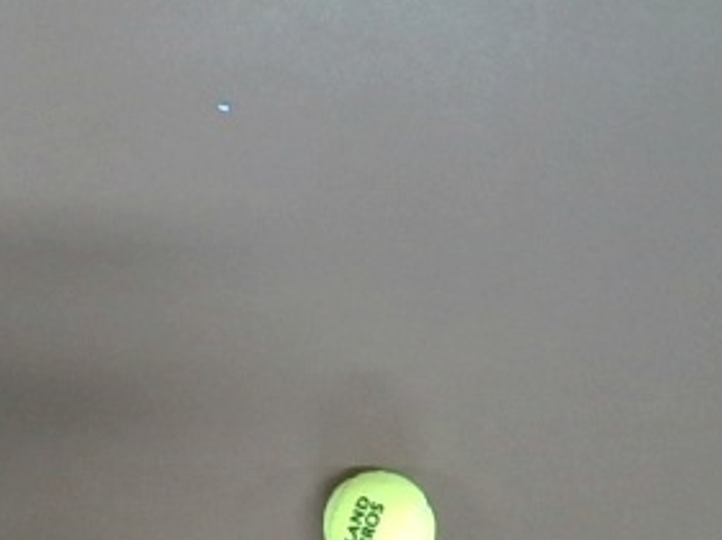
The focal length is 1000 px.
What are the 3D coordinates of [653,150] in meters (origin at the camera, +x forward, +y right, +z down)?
(0.640, 0.175, -0.073)

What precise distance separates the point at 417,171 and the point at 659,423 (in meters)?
0.229

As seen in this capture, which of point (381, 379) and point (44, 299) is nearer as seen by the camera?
point (44, 299)

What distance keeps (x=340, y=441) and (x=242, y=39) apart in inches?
10.24

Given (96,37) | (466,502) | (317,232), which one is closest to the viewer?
(96,37)

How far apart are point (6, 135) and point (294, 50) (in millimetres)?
182

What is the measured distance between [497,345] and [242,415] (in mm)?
167

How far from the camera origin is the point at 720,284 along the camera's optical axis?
0.662 meters

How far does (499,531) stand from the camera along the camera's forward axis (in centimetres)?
67.4

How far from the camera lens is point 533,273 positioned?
64.4cm

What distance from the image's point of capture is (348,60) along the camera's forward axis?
0.604 metres

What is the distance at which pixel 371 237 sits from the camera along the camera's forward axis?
625mm

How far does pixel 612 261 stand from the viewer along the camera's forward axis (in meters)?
0.649

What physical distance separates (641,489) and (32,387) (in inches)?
15.79

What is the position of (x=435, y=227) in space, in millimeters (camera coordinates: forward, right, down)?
(630, 44, -26)

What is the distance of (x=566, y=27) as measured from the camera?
61.8 centimetres

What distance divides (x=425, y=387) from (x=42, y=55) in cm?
31.5

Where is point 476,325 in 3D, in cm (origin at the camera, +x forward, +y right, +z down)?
(64.5, 7.0, 3.5)

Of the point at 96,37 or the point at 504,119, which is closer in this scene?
the point at 96,37

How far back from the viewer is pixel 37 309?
1.984ft

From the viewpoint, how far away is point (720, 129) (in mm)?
643

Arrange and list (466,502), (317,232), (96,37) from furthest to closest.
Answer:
(466,502) > (317,232) > (96,37)
